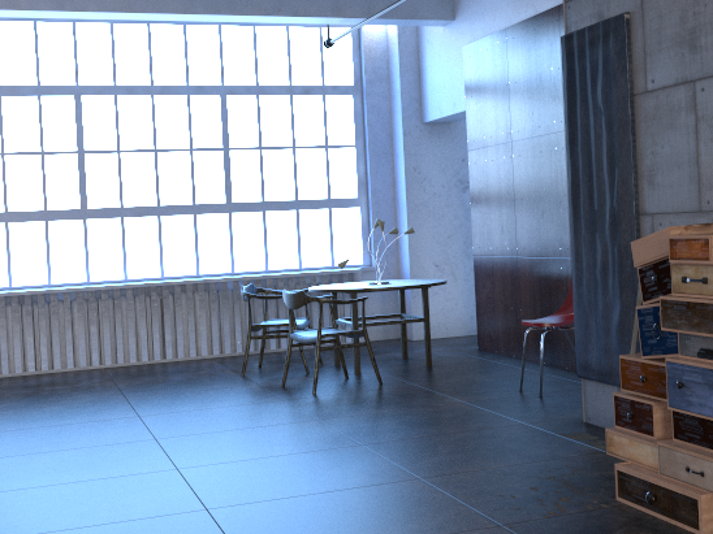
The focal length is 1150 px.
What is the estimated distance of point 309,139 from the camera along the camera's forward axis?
44.1 ft

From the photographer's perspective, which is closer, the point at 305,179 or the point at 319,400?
the point at 319,400

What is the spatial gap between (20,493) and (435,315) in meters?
7.34

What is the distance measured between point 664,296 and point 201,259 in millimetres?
8835

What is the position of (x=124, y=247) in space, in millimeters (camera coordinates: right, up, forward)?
(-2476, 217, 12919)

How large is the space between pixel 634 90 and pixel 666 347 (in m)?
2.02

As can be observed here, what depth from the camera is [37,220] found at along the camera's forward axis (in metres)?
12.7

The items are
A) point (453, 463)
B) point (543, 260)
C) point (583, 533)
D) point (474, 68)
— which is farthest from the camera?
point (474, 68)

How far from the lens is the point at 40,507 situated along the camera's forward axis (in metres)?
6.17

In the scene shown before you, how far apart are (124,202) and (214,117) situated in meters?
1.35

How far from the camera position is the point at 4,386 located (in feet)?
37.7

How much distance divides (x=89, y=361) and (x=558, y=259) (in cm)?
532

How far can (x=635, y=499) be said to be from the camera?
16.9 feet

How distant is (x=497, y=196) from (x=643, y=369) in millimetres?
6021

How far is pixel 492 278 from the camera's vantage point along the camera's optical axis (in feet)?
37.5

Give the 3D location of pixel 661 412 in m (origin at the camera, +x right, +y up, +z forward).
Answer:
(1.40, -0.68, 5.20)

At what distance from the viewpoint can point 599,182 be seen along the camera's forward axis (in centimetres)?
691

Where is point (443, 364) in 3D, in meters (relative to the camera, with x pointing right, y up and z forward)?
(0.82, -0.92, 10.91)

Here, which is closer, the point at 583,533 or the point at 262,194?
the point at 583,533

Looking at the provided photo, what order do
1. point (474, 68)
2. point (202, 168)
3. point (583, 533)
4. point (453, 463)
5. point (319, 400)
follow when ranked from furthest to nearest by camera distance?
point (202, 168)
point (474, 68)
point (319, 400)
point (453, 463)
point (583, 533)

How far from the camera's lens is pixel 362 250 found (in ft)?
44.7

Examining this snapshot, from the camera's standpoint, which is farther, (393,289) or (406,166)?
(406,166)

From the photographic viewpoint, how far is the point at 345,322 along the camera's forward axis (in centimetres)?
1086
